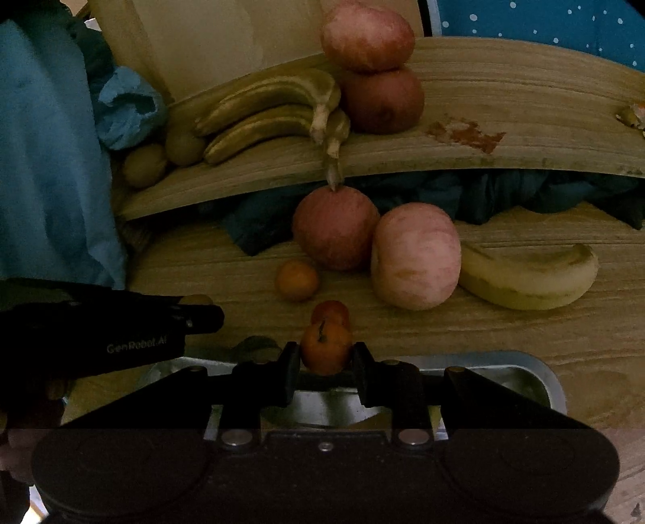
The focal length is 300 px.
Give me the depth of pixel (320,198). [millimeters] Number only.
196

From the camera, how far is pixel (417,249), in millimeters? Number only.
155

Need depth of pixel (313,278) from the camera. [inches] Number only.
8.5

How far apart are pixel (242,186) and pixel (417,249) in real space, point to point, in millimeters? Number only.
158

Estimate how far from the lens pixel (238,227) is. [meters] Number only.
0.253

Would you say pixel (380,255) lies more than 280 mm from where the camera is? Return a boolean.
false

